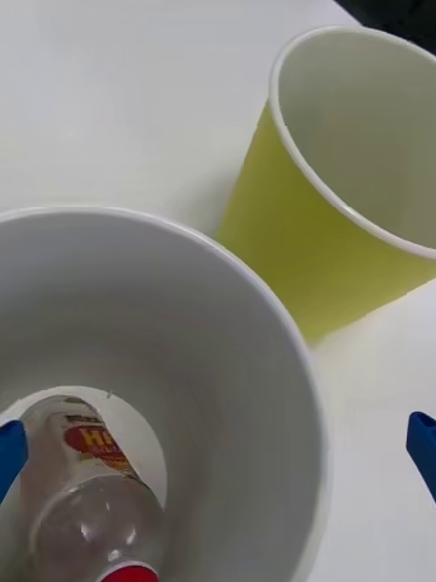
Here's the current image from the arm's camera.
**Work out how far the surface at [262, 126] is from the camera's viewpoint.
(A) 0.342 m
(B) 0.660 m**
A

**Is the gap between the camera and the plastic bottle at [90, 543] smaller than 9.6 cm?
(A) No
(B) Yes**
A

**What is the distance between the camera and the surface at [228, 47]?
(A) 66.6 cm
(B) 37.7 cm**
A

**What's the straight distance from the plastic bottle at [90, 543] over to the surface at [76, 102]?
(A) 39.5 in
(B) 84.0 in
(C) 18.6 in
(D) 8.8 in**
C

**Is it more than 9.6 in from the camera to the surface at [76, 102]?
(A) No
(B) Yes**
B

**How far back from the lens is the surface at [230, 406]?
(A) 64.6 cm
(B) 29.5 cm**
B

